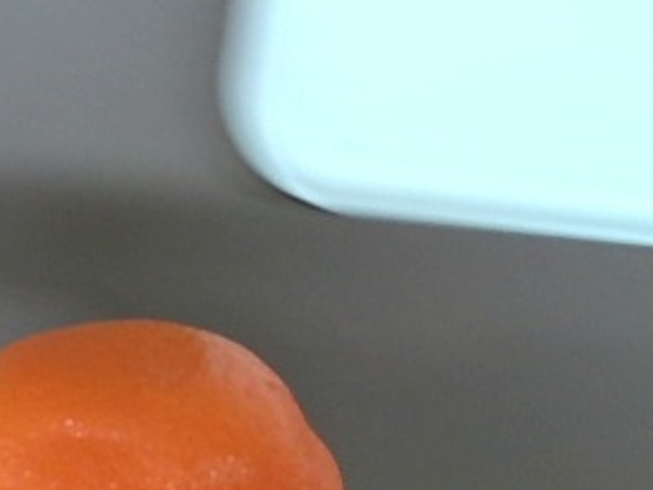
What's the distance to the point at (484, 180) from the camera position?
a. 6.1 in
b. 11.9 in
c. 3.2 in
b.
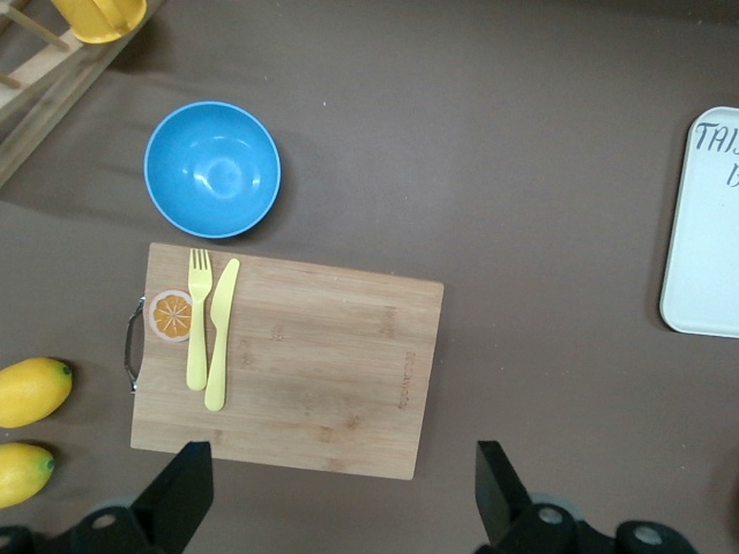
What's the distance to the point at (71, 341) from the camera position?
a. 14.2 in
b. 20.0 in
b.
